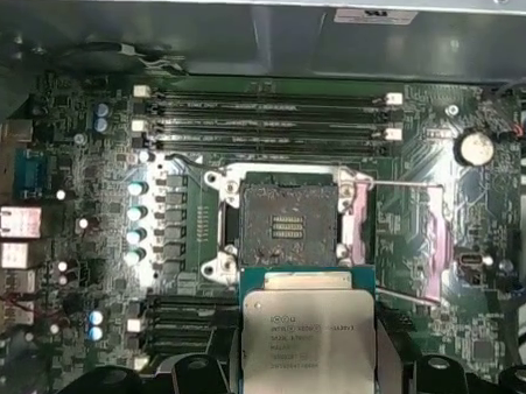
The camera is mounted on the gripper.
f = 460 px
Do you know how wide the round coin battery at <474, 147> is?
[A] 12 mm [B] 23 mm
B
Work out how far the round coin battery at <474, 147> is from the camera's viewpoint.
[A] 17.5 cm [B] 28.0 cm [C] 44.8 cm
B
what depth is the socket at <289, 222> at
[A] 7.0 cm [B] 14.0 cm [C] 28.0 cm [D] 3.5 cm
C
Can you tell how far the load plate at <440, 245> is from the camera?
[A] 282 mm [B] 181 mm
A
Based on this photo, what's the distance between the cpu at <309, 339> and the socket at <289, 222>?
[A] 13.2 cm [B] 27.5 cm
A
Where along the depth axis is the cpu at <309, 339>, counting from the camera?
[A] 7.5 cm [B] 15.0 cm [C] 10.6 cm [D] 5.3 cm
B
